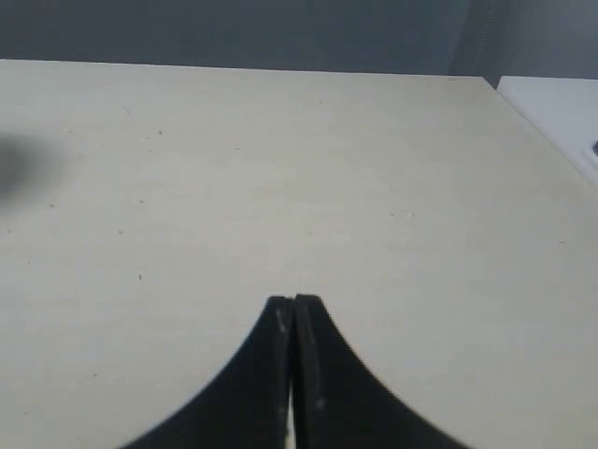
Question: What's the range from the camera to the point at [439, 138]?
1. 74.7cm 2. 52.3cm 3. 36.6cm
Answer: 2

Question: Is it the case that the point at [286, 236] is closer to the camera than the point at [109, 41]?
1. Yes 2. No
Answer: 1

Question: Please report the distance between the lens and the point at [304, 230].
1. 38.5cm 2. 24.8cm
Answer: 1

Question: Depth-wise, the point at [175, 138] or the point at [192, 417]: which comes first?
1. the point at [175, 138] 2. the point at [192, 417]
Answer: 2

